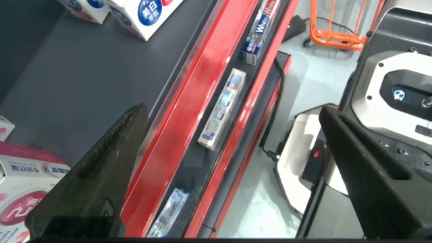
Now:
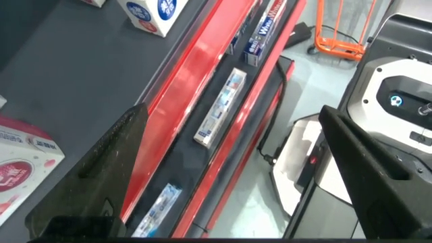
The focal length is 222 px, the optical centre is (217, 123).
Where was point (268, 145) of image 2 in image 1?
[270, 141]
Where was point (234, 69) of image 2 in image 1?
[233, 69]
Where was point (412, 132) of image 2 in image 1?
[417, 126]
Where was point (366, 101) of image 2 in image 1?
[369, 97]
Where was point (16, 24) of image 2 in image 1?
[17, 46]
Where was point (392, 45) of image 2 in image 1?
[392, 39]
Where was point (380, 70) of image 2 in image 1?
[382, 65]
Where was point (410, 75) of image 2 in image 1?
[412, 68]
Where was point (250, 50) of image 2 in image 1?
[248, 49]
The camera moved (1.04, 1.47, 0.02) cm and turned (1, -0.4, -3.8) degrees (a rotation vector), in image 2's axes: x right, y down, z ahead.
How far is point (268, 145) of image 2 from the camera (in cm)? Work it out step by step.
In image 1: (270, 141)
Lens distortion: small
Corrected for the turn = (270, 141) rotated by (-1, 0.4, 3.8) degrees = (270, 148)
Shift in y = 148 - 145 = 3 px, too small to triangulate
Estimated depth ≈ 104.2 cm
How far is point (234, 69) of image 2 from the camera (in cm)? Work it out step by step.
In image 1: (233, 69)
Lens distortion: small
Corrected for the turn = (233, 69) rotated by (-1, 0.4, 3.8) degrees = (238, 74)
Shift in y = 74 - 69 = 5 px, too small to triangulate
Estimated depth ≈ 60.9 cm
